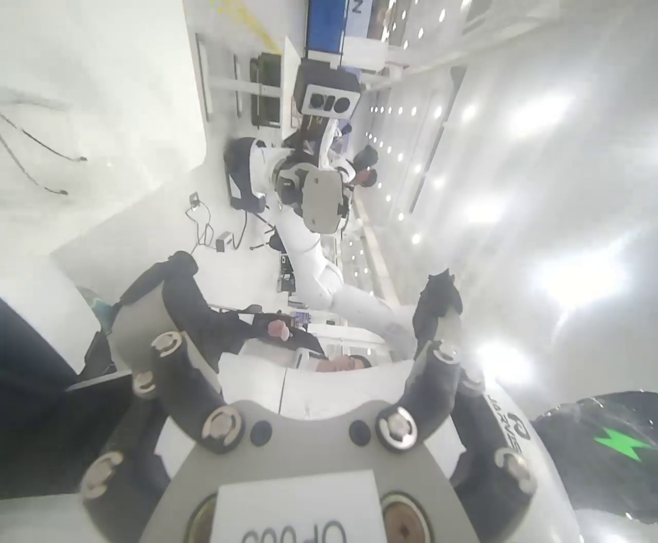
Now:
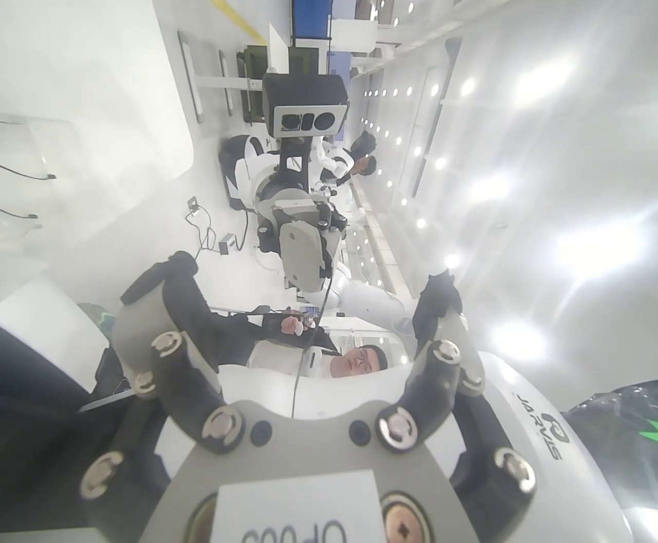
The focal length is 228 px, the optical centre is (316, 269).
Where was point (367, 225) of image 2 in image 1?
[364, 236]
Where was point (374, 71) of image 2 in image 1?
[381, 89]
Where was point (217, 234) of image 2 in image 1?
[215, 231]
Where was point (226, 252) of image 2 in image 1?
[222, 249]
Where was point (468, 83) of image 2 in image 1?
[470, 108]
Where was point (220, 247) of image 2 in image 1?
[217, 244]
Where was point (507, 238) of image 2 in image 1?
[497, 260]
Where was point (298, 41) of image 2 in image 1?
[311, 53]
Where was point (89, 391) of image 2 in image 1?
[77, 371]
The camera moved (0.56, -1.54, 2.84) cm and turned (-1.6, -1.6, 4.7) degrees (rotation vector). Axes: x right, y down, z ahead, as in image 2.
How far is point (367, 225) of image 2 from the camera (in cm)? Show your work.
In image 1: (364, 236)
Lens distortion: small
Without the rotation = (364, 236) rotated by (1.6, 1.6, -4.7) degrees = (368, 225)
Shift in x = 368 - 367 = 1 px, too small to triangulate
Depth: about 648.5 cm
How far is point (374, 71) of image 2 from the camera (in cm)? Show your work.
In image 1: (381, 89)
Lens distortion: small
Without the rotation = (381, 89) rotated by (1.6, 1.6, -4.7) degrees = (374, 72)
Shift in y = 72 - 71 = 1 px, too small to triangulate
Depth: about 606.8 cm
